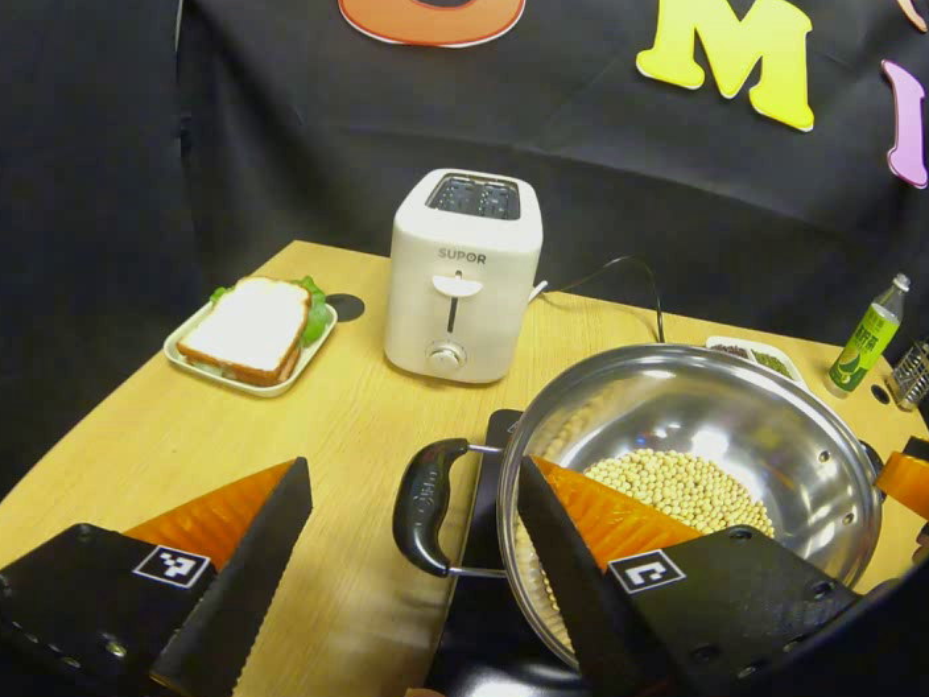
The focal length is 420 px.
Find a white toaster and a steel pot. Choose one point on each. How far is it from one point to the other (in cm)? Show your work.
White toaster: pixel (466, 222), depth ≈ 31.3 cm
Steel pot: pixel (672, 398), depth ≈ 23.7 cm
Gap in the image plane ≈ 19.2 cm
Depth gap = 31.3 - 23.7 = 7.6 cm
Total distance = √(gap in the image plane² + depth gap²) = √(19.2² + 7.6²) = 20.6 cm
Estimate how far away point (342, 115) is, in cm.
55.1
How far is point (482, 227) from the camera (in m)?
0.309
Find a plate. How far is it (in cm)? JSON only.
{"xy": [308, 351], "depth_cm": 35.3}
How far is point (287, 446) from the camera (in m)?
0.271
